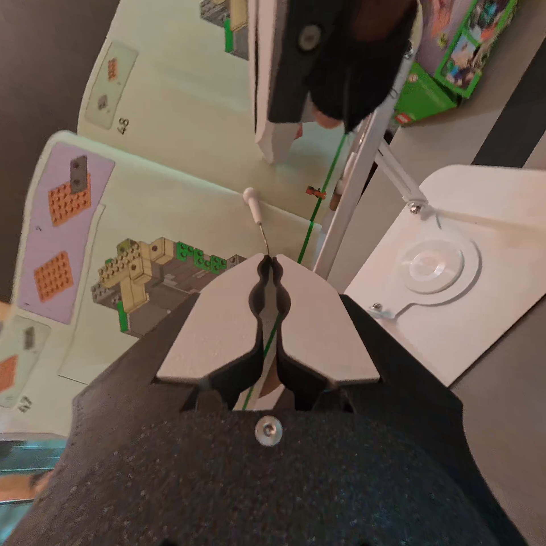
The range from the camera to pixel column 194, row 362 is 6.7cm.
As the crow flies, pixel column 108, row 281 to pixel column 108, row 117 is 10.8cm.
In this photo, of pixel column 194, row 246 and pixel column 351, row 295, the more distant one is pixel column 351, row 295.
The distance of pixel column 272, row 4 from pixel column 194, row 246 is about 11.2cm.
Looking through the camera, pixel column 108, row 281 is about 15.0cm away.
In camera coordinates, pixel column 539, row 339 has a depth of 17.3cm.
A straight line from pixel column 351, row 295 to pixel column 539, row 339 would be 18.6cm long.
